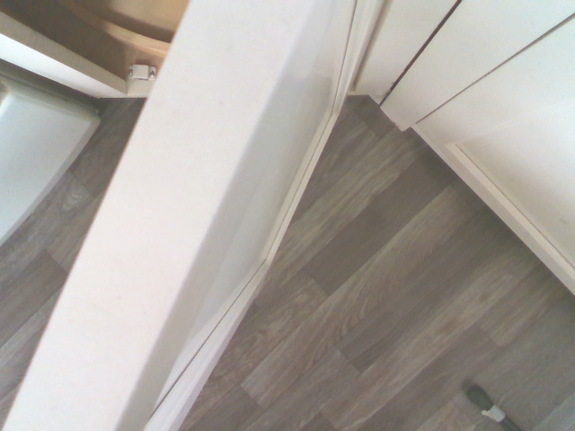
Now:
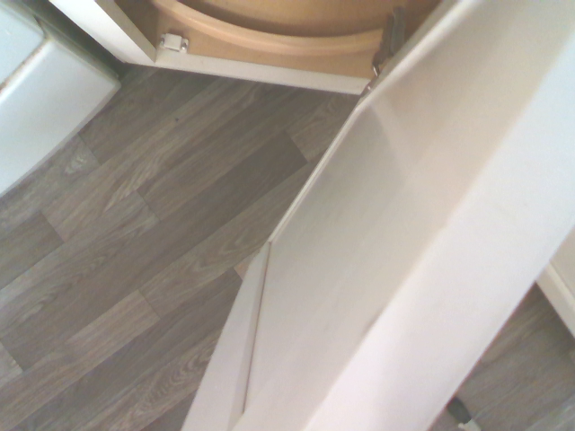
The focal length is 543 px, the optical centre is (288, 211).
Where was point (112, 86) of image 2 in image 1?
[89, 123]
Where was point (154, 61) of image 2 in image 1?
[125, 93]
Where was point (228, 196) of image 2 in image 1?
hidden
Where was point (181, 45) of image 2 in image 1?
[149, 73]
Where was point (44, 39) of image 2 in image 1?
[3, 92]
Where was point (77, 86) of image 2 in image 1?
[50, 129]
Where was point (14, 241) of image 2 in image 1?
[25, 282]
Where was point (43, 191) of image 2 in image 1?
[45, 231]
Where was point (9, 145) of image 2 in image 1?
out of view
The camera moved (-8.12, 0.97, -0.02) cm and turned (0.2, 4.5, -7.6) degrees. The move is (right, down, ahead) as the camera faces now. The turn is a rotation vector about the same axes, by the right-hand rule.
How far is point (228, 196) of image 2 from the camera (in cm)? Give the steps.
Same point in image 1: hidden, so can't triangulate
Depth by eye ≈ 87.1 cm
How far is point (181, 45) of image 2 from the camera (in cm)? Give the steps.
Same point in image 1: (149, 73)
Lens distortion: small
With the camera's turn undone = (149, 73) rotated by (-0.2, -4.5, 7.6) degrees = (123, 52)
Disparity in x = 123 - 181 = -58 px
Pixels from centre = 123 - 288 = -165 px
Depth = (focal length × move right - pixels from centre × move ahead) / disparity = (543 × (-8.12) - (-165) × (-0.02)) / (-58) = (-4409.16 - 3.3) / (-58) = -4412.46 / (-58) = 76.1 cm
